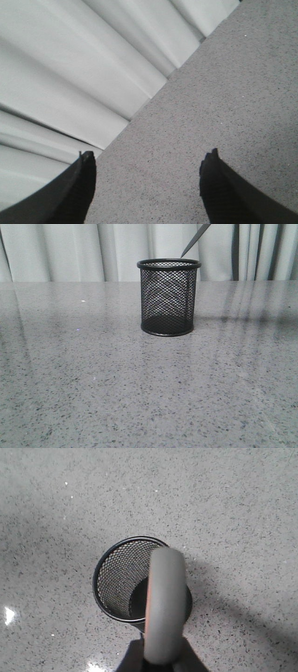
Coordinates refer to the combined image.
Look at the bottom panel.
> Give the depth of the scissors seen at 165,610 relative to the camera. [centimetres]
Around 8.4 cm.
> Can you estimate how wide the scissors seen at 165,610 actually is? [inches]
Around 0.5 in.
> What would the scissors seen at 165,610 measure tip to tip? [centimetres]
Around 3.7 cm.
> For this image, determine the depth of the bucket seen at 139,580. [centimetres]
Around 37.2 cm.
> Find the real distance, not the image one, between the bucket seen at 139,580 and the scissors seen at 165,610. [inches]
Around 11.4 in.
